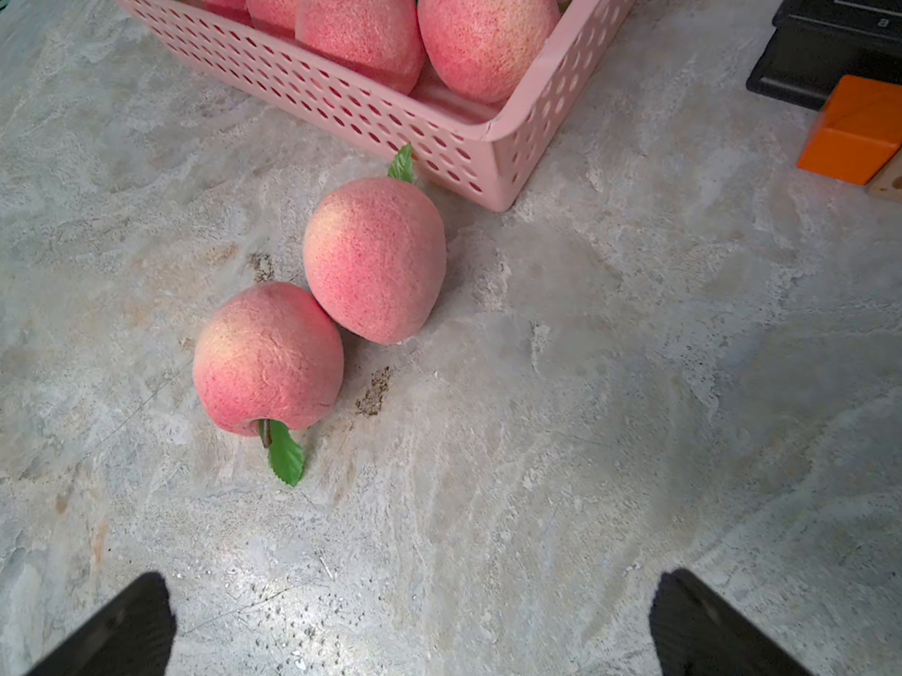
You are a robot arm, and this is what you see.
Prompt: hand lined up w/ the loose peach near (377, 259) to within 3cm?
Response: Yes

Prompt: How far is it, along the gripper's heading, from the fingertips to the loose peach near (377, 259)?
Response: 15.2cm forward.

